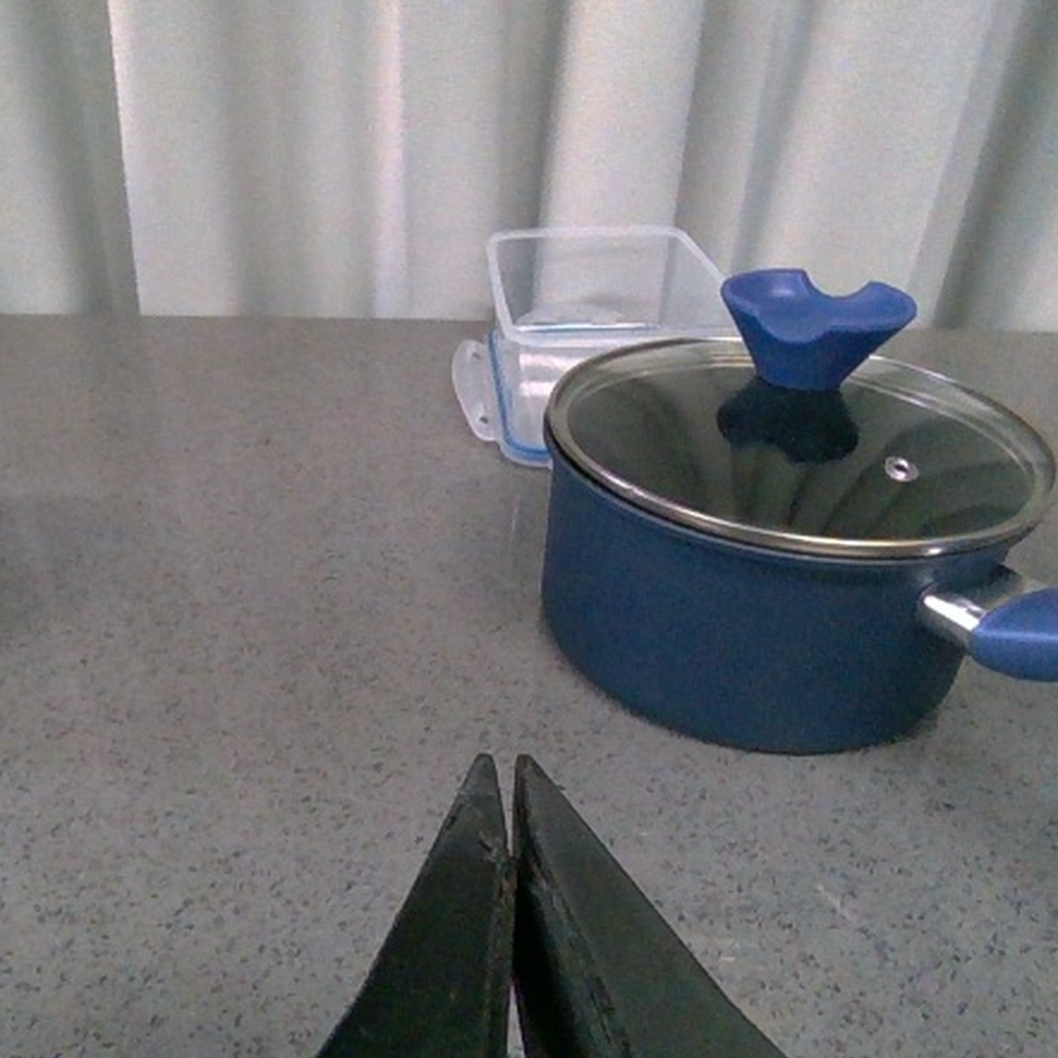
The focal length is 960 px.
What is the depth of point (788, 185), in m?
0.667
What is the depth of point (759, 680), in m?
0.305
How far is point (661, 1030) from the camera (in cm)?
6.4
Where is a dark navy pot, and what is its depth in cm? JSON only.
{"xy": [771, 563], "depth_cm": 27.8}
